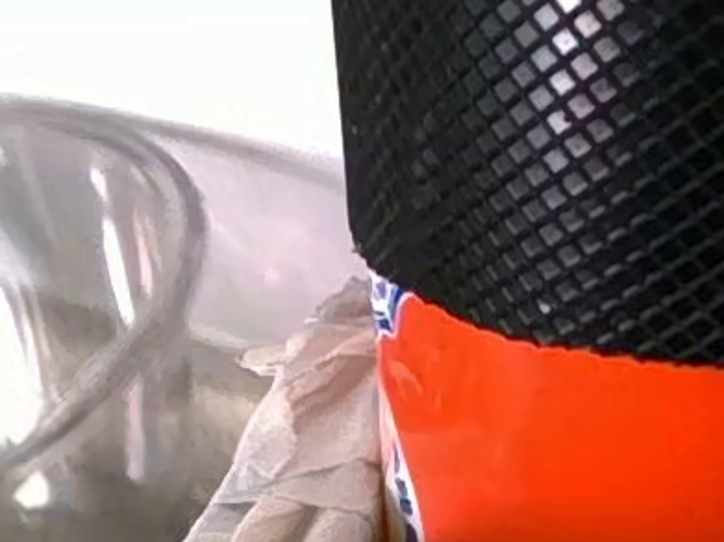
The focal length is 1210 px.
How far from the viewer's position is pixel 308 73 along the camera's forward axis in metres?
0.22

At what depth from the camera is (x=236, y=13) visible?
226 millimetres

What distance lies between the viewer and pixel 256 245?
0.851 ft

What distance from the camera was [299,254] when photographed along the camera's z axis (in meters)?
0.25

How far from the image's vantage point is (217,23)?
23.1cm
